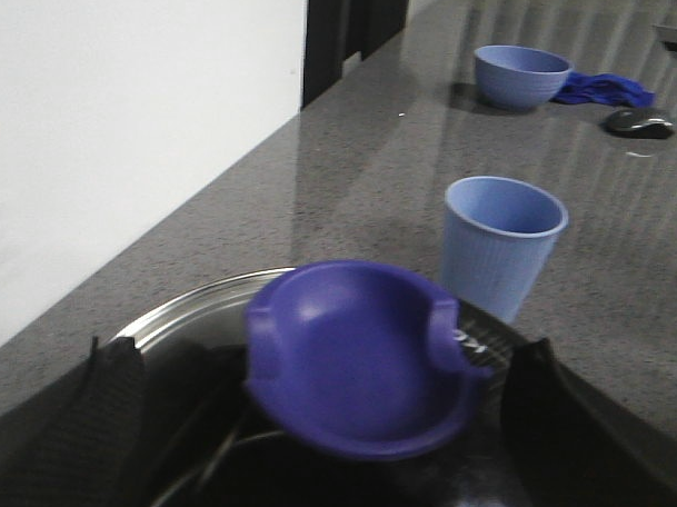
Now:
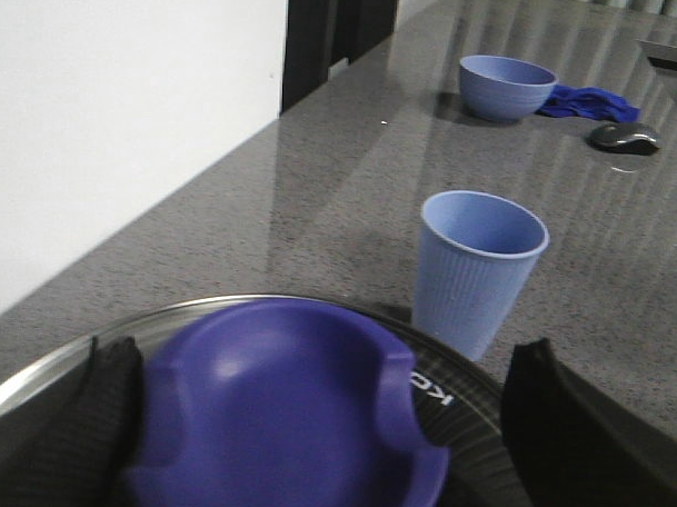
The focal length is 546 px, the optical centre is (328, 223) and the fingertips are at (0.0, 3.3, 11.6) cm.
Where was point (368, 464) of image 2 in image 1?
[425, 383]
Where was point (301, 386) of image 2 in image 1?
[365, 327]
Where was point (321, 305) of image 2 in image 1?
[377, 265]
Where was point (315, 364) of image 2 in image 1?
[376, 310]
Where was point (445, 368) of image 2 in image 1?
[478, 329]
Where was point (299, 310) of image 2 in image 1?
[360, 269]
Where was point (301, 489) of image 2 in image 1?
[373, 401]
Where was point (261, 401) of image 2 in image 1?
[334, 338]
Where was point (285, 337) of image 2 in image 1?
[349, 290]
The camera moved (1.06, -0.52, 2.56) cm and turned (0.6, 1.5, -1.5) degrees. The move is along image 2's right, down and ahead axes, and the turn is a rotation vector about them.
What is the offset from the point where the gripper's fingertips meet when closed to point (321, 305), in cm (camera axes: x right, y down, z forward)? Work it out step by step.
Match in image 1: (377, 265)
Lens distortion: small
Without the rotation = (377, 265) rotated by (-0.6, -1.5, 1.5) degrees = (361, 272)
Parallax in x = 361 − 321 = 40 px
Pixels from centre = 361 − 328 = 33 px
Depth = (focal length × move right − pixels from centre × move ahead) / parallax = (546 × 1.06 − 33 × 2.56) / 40 = (578.76 − 84.48) / 40 = 494.28 / 40 = 12.4 cm
Right of the camera = (x − centre x) × depth / focal length = (321 − 328) × 12.4 / 546 = -0.2 cm
Down from the camera = (y − centre y) × depth / focal length = (305 − 223) × 12.4 / 546 = 1.9 cm
Offset = (right, down, depth) − fingertips = (-0.2, 1.9, 12.4) − (0.0, 3.3, 11.6) = (-0.2, -1.4, 0.8) cm
Between the fingers? maybe
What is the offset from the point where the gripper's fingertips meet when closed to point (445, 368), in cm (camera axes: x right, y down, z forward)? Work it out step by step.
Match in image 1: (478, 329)
Lens distortion: small
Without the rotation = (478, 329) rotated by (-0.6, -1.5, 1.5) degrees = (460, 338)
Parallax in y = 338 − 368 = -30 px
Pixels from centre = 338 − 223 = 115 px
Depth = (focal length × move down − pixels from centre × move ahead) / parallax = (546 × (-0.52) − 115 × 2.56) / (-30) = (-283.92 − 294.4) / (-30) = -578.32 / (-30) = 19.3 cm
Right of the camera = (x − centre x) × depth / focal length = (445 − 328) × 19.3 / 546 = 4.1 cm
Down from the camera = (y − centre y) × depth / focal length = (368 − 223) × 19.3 / 546 = 5.1 cm
Offset = (right, down, depth) − fingertips = (4.1, 5.1, 19.3) − (0.0, 3.3, 11.6) = (4.1, 1.8, 7.7) cm
Between the fingers? no
